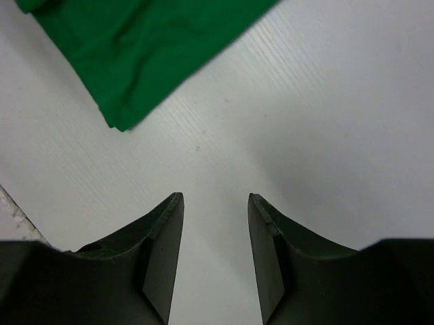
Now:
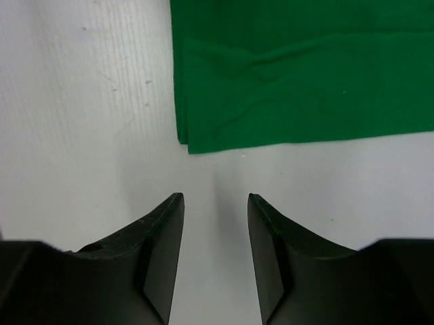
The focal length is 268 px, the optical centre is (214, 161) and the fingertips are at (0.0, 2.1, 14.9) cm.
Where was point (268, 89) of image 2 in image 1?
[138, 46]
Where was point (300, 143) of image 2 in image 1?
[197, 70]
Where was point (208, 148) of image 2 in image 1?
[130, 119]
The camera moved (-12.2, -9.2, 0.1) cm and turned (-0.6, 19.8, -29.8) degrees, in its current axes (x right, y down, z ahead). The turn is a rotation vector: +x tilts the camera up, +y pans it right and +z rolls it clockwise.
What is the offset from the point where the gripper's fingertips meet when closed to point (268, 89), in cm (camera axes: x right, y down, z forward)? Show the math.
Same point in image 1: (138, 46)
Lens distortion: small
Corrected for the turn = (138, 46) rotated by (0.6, -19.8, 29.8) degrees = (110, -23)
Disparity in x = 110 - 268 = -158 px
Pixels from centre = 110 - 214 = -104 px
Depth = (focal length · move right - pixels from centre · move ahead) / disparity = (268 · (-12.2) - (-104) · 0.1) / (-158) = (-3269.6 - (-10.4)) / (-158) = -3259.2 / (-158) = 20.6 cm
Right of the camera = (x - centre x) · depth / focal length = (268 - 214) · 20.6 / 268 = 4.2 cm
Down from the camera = (y - centre y) · depth / focal length = (89 - 161) · 20.6 / 268 = -5.5 cm
From the fingertips = (right, down, depth) - fingertips = (4.2, -5.5, 20.6) - (0.0, 2.1, 14.9) = (4.2, -7.6, 5.7) cm
Would closing now pinch that exact spot? no
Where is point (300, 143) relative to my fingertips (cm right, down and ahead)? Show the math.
Same point in image 1: (197, 70)
Lens distortion: small
Corrected for the turn = (197, 70) rotated by (0.6, -19.8, 29.8) degrees = (156, 41)
Disparity in x = 156 - 300 = -144 px
Pixels from centre = 156 - 214 = -58 px
Depth = (focal length · move right - pixels from centre · move ahead) / disparity = (268 · (-12.2) - (-58) · 0.1) / (-144) = (-3269.6 - (-5.8)) / (-144) = -3263.8 / (-144) = 22.7 cm
Right of the camera = (x - centre x) · depth / focal length = (300 - 214) · 22.7 / 268 = 7.3 cm
Down from the camera = (y - centre y) · depth / focal length = (143 - 161) · 22.7 / 268 = -1.5 cm
From the fingertips = (right, down, depth) - fingertips = (7.3, -1.5, 22.7) - (0.0, 2.1, 14.9) = (7.3, -3.6, 7.8) cm
Would closing now pinch that exact spot? no
